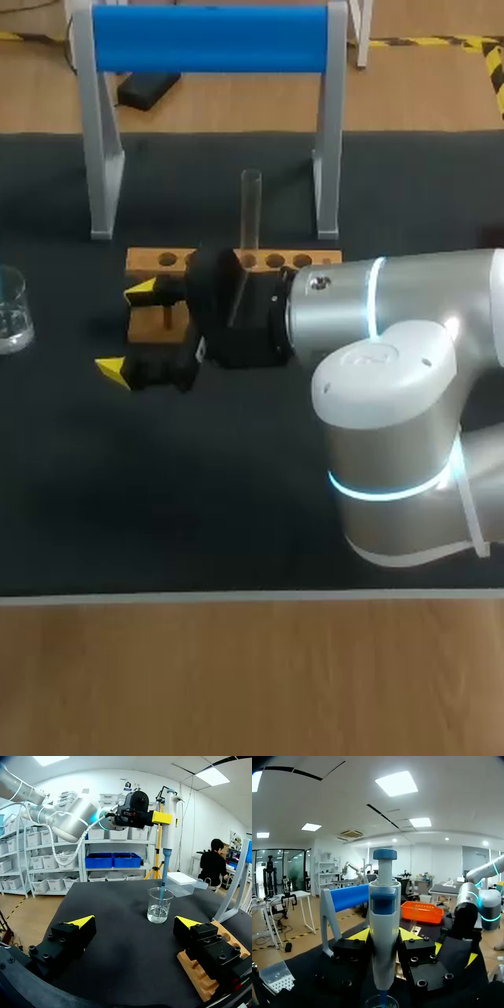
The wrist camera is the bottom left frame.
does the spot at pixel (197,831) exceed 1.7 meters in distance from the camera
a) Yes b) No
=> a
From where this photo was taken, how far away is the spot at pixel (113,938)?
a) 0.11 meters b) 0.05 meters c) 0.23 meters d) 0.02 meters
=> c
Please identify which of the spot at pixel (190,837) and the spot at pixel (115,787) is nearest the camera.
a) the spot at pixel (190,837) b) the spot at pixel (115,787)
=> b
So how far away from us is the spot at pixel (213,815) in this picture?
a) 3.58 meters b) 2.03 meters
=> b
What's the distance from my viewpoint to the spot at pixel (130,972)?
a) 0.32 meters b) 0.15 meters c) 0.47 meters d) 0.22 meters
=> b
the camera and the spot at pixel (78,871) less than 4 meters apart?
a) Yes b) No
=> a
how far the spot at pixel (213,815) from the spot at pixel (115,787)
a) 2.83 meters b) 5.37 meters
=> a
